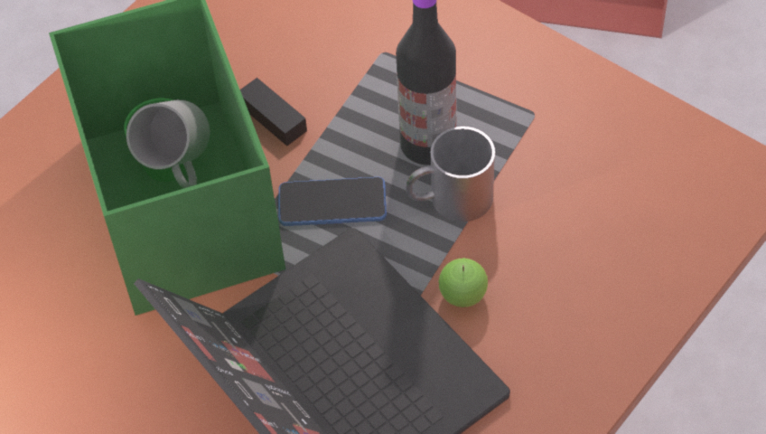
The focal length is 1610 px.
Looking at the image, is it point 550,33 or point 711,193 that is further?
point 550,33

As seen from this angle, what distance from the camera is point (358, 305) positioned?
201.6 cm

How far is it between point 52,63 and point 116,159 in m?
1.247

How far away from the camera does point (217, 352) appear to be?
184.3 centimetres

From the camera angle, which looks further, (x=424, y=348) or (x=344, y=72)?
(x=344, y=72)

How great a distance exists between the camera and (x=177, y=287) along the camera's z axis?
2.015 meters

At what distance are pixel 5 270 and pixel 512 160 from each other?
0.681 meters

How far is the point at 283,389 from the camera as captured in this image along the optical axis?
1.933m

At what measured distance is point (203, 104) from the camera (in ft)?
7.277

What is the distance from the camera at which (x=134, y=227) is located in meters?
1.890

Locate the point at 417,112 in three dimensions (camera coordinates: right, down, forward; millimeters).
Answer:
(45, -134, 2064)

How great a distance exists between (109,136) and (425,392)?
0.591 m

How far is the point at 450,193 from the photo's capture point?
205.2 cm

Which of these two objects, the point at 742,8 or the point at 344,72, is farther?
the point at 742,8

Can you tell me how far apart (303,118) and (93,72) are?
28.6cm

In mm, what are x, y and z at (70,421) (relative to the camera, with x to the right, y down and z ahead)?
(-380, 248, 1953)

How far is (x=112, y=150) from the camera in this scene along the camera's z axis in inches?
85.95

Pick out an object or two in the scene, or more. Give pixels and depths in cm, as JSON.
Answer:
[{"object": "phone", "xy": [332, 201], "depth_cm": 211.4}]
